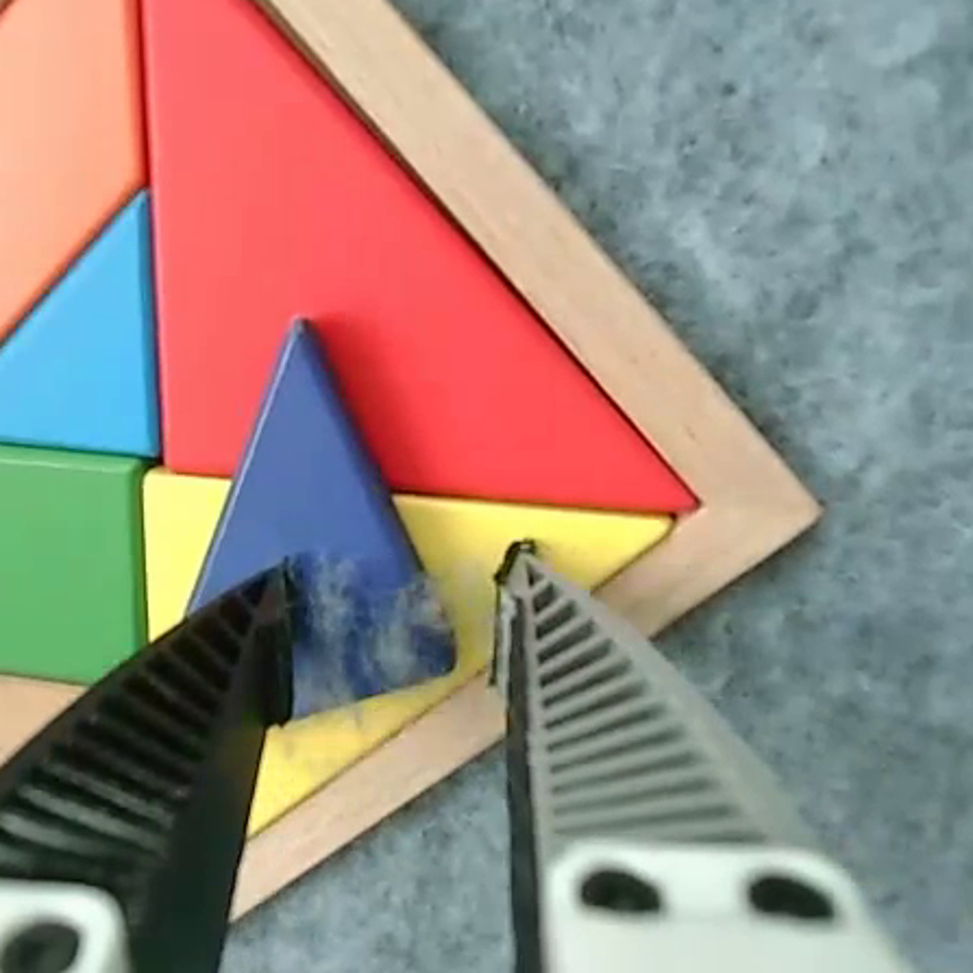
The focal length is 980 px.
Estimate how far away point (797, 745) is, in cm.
13.3
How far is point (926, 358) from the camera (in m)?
0.12
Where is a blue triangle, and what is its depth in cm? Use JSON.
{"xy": [310, 503], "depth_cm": 12.3}
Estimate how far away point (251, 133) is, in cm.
11.6
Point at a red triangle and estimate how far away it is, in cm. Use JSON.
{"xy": [286, 212], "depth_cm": 11.8}
